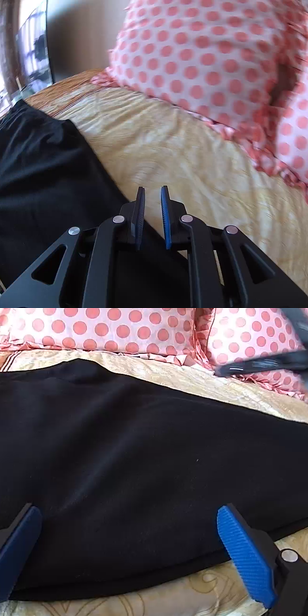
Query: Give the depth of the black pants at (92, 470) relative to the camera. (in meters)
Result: 0.155
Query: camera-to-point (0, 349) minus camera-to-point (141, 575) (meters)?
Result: 0.254
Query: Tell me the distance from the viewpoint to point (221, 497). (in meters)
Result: 0.165
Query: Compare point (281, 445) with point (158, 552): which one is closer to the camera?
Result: point (158, 552)
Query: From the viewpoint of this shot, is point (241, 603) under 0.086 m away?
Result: no
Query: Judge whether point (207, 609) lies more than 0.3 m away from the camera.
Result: no
